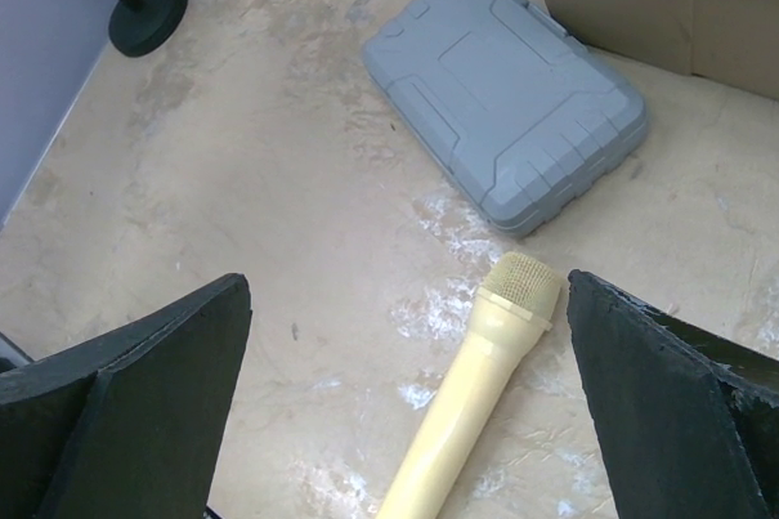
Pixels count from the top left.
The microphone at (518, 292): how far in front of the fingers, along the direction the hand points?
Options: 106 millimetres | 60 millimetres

106 millimetres

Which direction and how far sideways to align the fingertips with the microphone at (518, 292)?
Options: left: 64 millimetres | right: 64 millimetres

right: 64 millimetres

